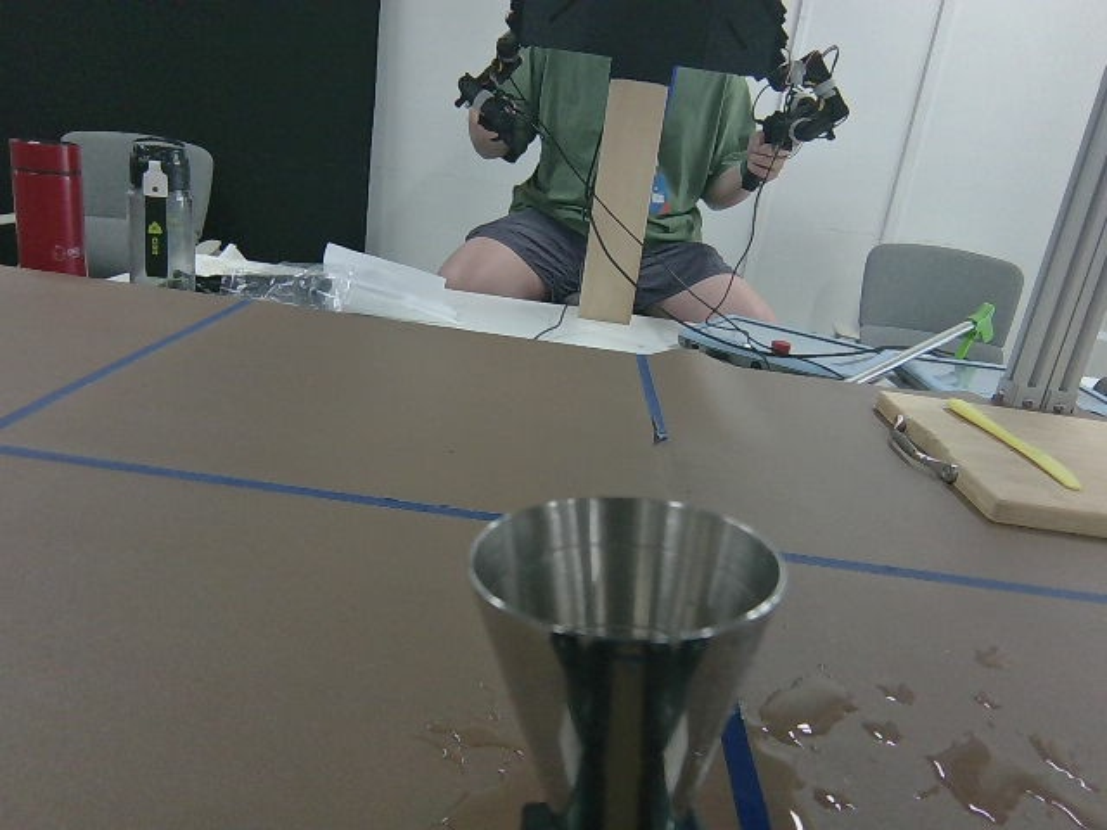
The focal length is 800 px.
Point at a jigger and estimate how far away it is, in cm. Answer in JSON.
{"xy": [628, 606], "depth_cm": 21.4}
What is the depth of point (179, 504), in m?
0.412
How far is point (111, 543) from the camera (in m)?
0.371
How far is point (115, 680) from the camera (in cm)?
28.9
